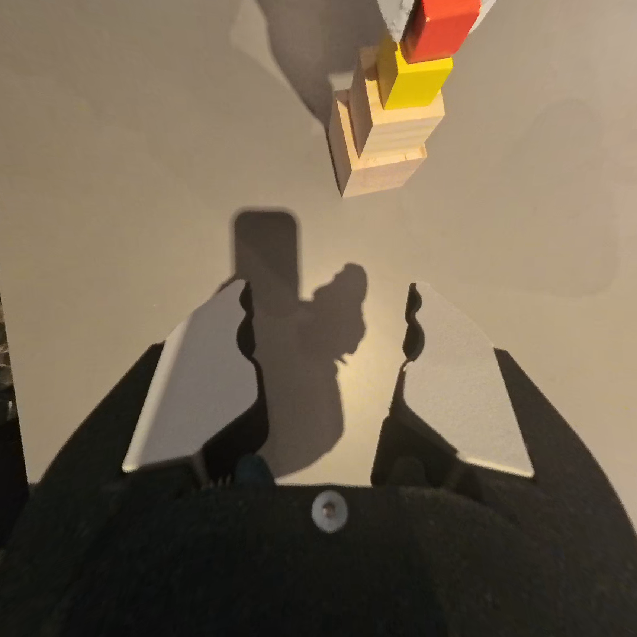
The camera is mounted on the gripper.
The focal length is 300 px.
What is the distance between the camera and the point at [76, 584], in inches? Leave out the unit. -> 1.9
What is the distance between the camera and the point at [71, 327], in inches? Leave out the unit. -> 9.0
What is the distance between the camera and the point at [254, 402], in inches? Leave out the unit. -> 2.9
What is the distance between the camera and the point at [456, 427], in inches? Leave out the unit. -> 2.6
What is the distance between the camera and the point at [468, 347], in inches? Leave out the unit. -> 3.5
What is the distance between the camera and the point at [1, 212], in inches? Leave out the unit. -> 8.8
